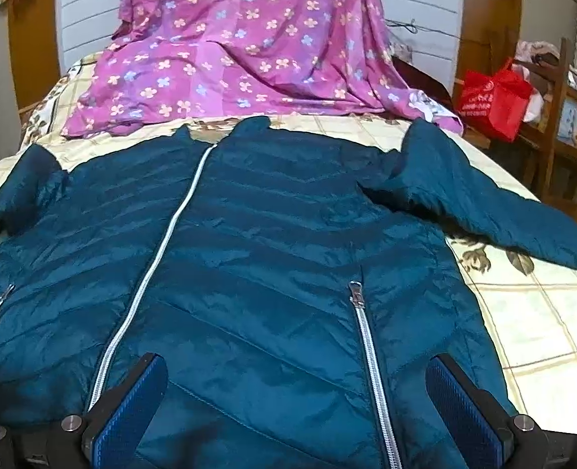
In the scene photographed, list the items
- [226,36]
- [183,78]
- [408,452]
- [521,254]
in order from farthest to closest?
[226,36]
[183,78]
[521,254]
[408,452]

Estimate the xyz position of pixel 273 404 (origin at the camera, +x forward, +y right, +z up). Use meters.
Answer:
(0.152, -0.009, -0.094)

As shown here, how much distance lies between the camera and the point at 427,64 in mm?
1094

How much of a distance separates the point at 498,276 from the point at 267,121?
467 mm

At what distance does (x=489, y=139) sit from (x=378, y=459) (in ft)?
3.975

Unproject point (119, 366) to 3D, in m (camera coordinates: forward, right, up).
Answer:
(0.162, -0.109, -0.081)

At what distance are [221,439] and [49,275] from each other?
0.763ft

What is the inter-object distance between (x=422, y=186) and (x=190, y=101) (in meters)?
0.760

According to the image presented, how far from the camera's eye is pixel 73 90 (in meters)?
0.836

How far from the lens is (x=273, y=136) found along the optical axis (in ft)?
1.671

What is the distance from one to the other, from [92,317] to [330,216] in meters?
0.249

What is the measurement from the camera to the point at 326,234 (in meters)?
0.294

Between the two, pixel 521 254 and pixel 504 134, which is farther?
pixel 504 134

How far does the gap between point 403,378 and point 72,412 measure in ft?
0.691

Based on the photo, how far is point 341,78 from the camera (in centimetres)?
98.6

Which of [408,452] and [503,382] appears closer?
[408,452]

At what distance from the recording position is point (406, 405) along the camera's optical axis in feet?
0.507

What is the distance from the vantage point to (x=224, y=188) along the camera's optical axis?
1.245 feet

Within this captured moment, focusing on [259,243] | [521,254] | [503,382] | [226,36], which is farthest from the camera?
[226,36]

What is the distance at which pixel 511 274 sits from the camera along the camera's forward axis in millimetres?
280

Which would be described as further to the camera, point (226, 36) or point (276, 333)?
point (226, 36)

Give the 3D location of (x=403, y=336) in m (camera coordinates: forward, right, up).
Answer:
(0.196, 0.081, -0.070)

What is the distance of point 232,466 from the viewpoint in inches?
4.71
